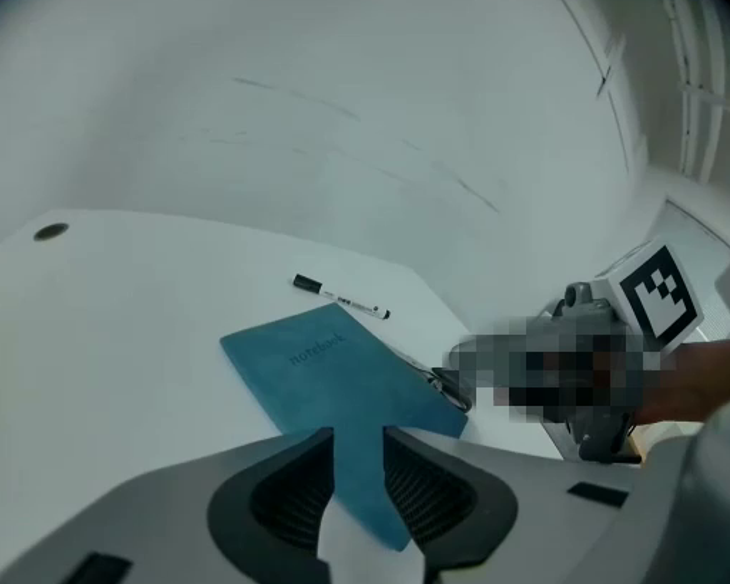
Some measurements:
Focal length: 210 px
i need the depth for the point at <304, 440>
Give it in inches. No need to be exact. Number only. 3
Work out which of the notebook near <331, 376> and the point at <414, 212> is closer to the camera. notebook near <331, 376>
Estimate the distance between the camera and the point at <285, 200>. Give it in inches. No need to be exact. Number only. 23
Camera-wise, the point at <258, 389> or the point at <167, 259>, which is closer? point at <258, 389>
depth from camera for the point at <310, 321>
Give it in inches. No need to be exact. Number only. 9
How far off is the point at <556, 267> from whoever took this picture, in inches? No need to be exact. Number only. 48
